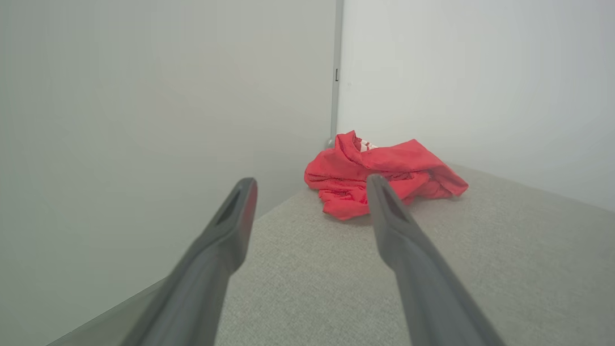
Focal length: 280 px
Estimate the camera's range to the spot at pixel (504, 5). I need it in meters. 0.52 meters
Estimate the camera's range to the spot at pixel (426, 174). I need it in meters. 0.37 meters
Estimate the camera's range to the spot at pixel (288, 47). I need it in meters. 0.67 meters
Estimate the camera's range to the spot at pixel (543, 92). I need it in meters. 0.53 meters
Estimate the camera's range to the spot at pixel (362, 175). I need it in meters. 0.38 meters
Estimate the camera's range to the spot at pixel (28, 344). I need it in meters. 0.45 meters
